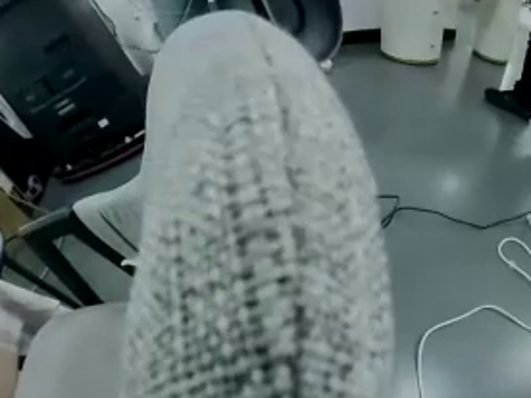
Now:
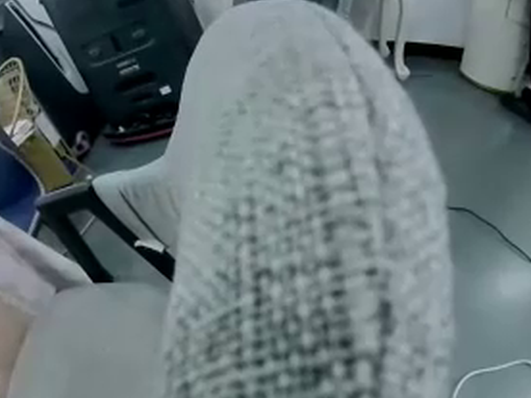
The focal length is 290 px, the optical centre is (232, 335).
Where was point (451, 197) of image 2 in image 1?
[385, 170]
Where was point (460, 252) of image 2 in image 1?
[400, 223]
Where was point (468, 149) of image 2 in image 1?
[396, 123]
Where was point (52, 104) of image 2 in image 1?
[0, 154]
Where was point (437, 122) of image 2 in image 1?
[363, 104]
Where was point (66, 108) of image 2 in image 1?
[14, 155]
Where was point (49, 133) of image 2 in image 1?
[1, 182]
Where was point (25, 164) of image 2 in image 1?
out of view
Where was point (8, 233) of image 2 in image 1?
out of view
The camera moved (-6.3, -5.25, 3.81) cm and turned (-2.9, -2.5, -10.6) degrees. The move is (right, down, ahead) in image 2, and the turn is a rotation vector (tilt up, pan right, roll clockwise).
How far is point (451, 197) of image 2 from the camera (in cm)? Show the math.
Same point in image 1: (385, 170)
Lens distortion: too large to triangulate
Depth ≈ 87.2 cm
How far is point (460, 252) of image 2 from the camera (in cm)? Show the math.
Same point in image 1: (400, 223)
Lens distortion: too large to triangulate
Depth ≈ 79.8 cm
